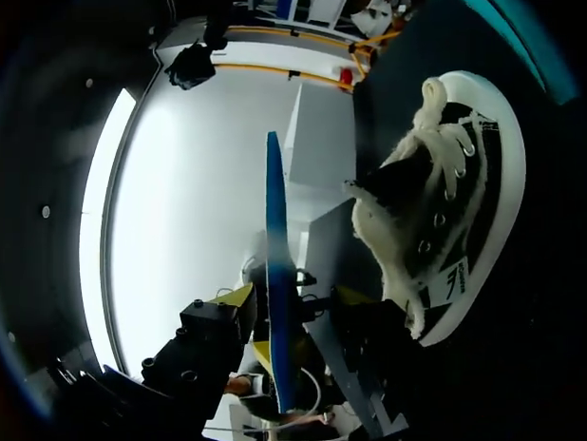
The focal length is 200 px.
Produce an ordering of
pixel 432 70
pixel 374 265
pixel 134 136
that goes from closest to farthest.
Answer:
pixel 432 70
pixel 374 265
pixel 134 136

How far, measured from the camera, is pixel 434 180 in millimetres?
91

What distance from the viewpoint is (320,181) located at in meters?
0.389

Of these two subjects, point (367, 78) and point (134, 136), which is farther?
point (134, 136)

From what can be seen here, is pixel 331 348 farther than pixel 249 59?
No

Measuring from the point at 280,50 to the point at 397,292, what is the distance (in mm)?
2339

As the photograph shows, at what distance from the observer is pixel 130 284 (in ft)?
4.608

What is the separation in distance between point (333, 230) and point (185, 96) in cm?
215.7

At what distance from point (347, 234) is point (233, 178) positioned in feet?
4.605

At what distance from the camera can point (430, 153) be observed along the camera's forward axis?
0.320 feet

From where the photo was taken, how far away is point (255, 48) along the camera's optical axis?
1.540 meters

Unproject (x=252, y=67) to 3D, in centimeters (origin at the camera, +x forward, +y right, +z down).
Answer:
(112.0, -30.1, -110.5)

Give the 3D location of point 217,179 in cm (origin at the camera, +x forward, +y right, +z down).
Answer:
(159.7, -64.9, -34.8)

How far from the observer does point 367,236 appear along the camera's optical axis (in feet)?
0.552

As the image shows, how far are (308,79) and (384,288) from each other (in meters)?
2.300

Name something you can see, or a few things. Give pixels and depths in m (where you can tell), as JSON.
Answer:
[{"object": "laced shoe", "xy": [445, 228], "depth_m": 0.094}, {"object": "insole", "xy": [274, 228]}]

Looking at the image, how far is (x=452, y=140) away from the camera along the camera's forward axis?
87mm

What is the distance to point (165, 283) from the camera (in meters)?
1.457
